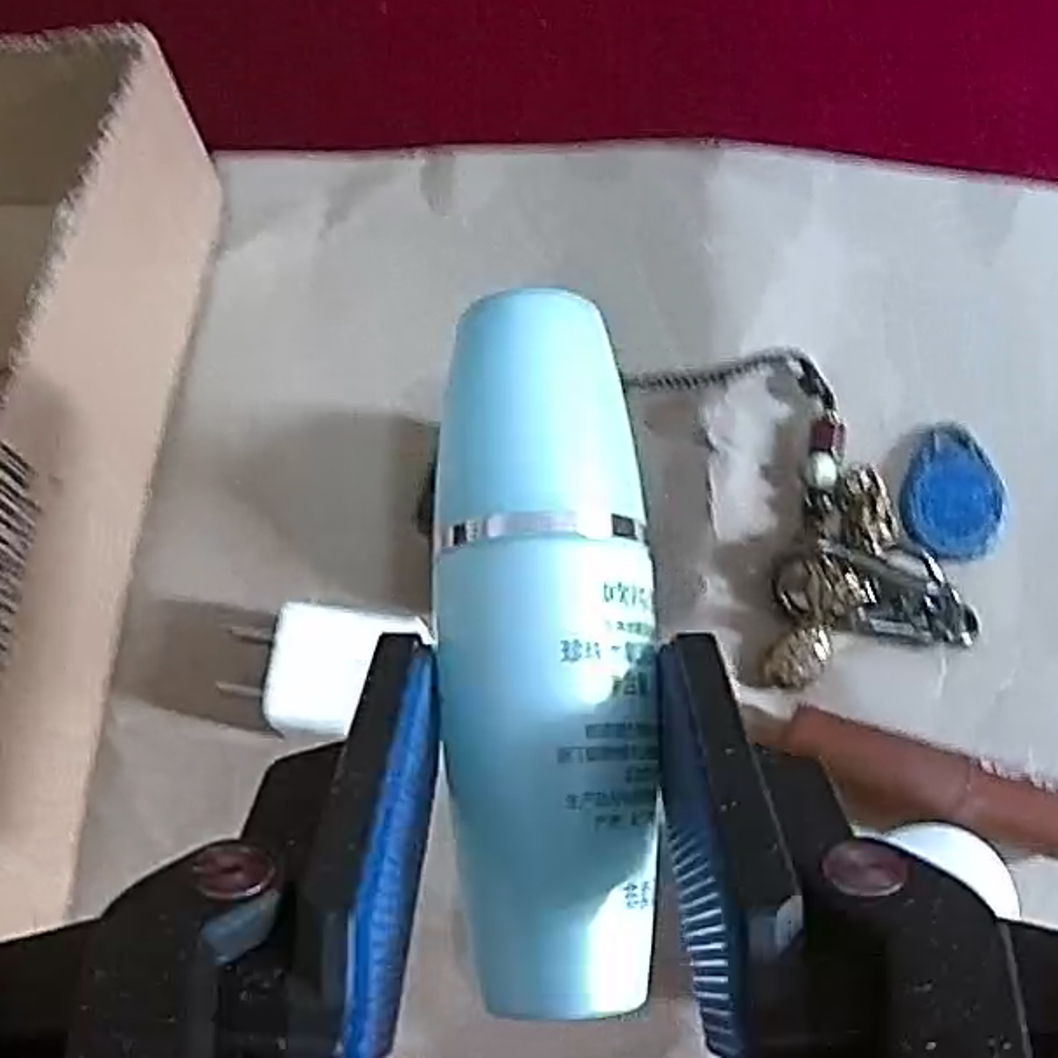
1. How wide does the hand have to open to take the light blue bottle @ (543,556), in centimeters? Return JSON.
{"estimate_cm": 2.5}
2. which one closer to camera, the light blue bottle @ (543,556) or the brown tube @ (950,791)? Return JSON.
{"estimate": "light blue bottle"}
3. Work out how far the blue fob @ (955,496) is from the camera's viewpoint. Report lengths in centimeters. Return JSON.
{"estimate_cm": 23.8}
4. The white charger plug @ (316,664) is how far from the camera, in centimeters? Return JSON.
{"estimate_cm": 20.8}
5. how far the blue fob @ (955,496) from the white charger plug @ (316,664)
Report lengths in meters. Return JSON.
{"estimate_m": 0.148}
